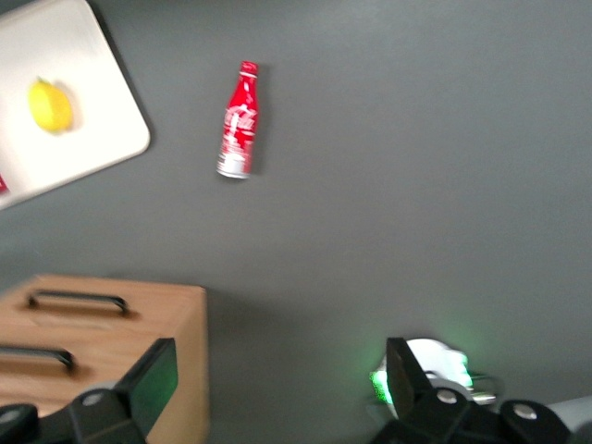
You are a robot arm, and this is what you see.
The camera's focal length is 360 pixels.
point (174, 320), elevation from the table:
0.12 m.
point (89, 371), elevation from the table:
0.25 m.
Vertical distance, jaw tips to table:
0.51 m.
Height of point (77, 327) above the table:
0.16 m.
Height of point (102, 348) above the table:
0.20 m.
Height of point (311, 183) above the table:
0.00 m.
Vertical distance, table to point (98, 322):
0.14 m.
